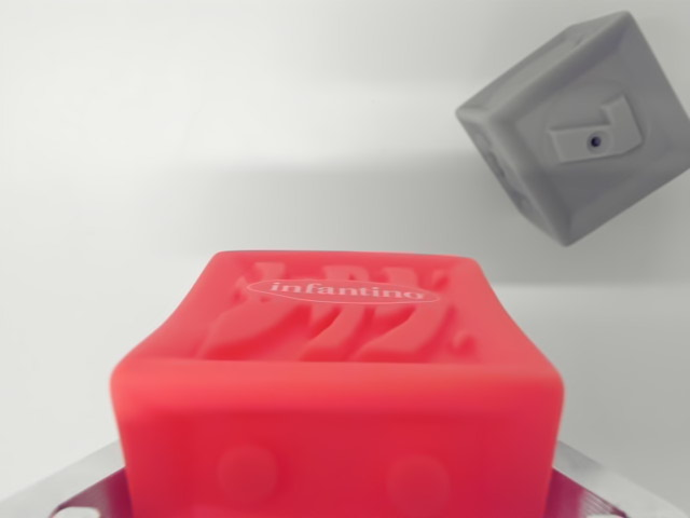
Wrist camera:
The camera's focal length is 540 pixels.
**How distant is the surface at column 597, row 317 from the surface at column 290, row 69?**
0.175 meters.

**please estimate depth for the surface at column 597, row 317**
0.252 meters.

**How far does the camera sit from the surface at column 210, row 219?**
0.240 meters.

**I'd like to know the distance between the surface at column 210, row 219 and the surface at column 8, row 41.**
0.105 meters.

